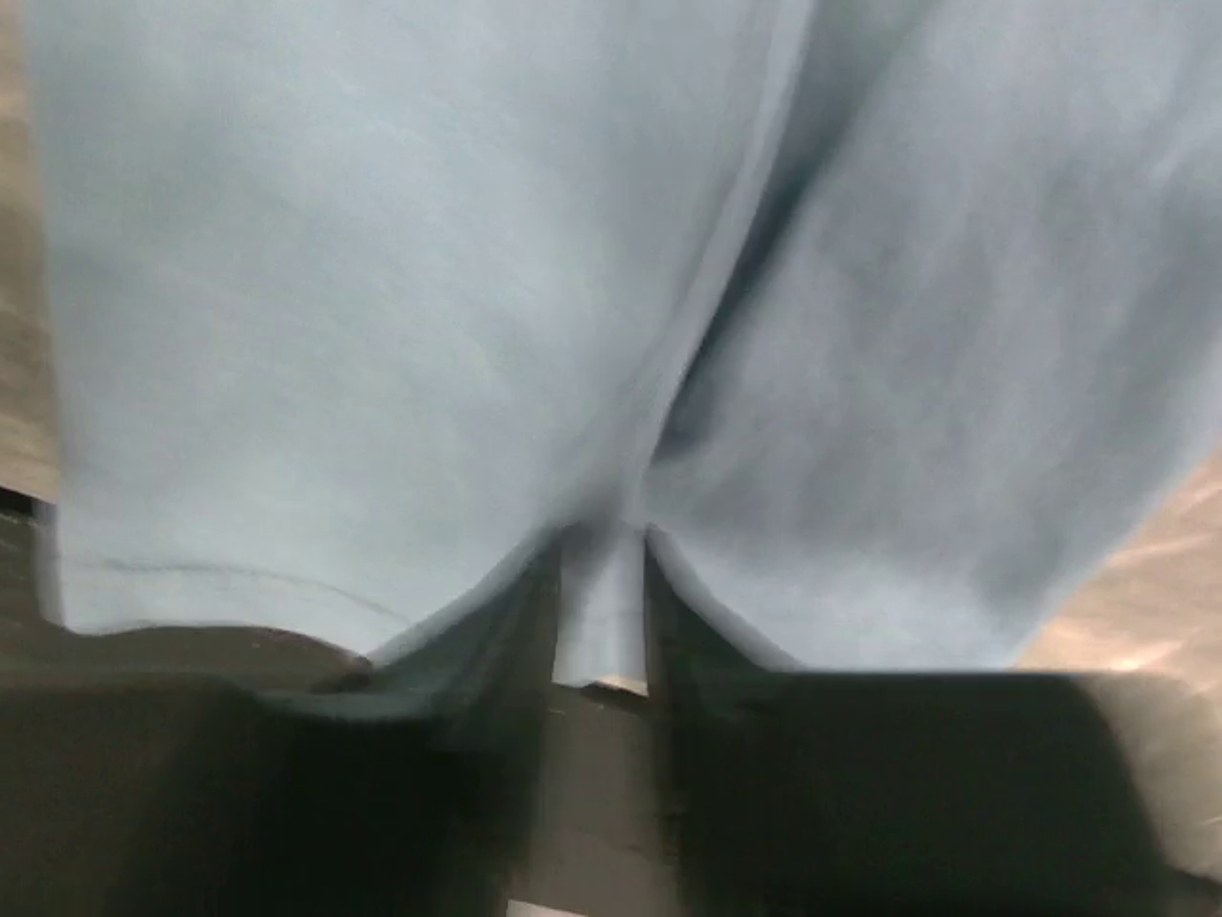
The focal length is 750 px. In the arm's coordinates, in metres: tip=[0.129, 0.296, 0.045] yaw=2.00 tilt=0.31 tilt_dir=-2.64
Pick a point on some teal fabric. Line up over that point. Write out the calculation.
Teal fabric: pixel (829, 291)
Where the gripper would land: (607, 473)
Offset right in the image ≈ 0.046 m
Offset up in the image ≈ 0.042 m
Image right, in the arm's axes = (cos(yaw), sin(yaw)) = (cos(2.00), sin(2.00)) = (-0.416, 0.909)
Image up, in the arm's axes = (-sin(yaw), cos(yaw)) = (-0.909, -0.416)
Move = offset right · image right + offset up · image up = 0.046 · (-0.416, 0.909) + 0.042 · (-0.909, -0.416) = (-0.057, 0.024) m
Target = tip + move = (0.129, 0.296) + (-0.057, 0.024) = (0.072, 0.320) m
Distance to move = √((-0.057)² + 0.024²) = 0.062 m
Lined up already (within 0.02 m)? 0.062 ≥ 0.02, so no
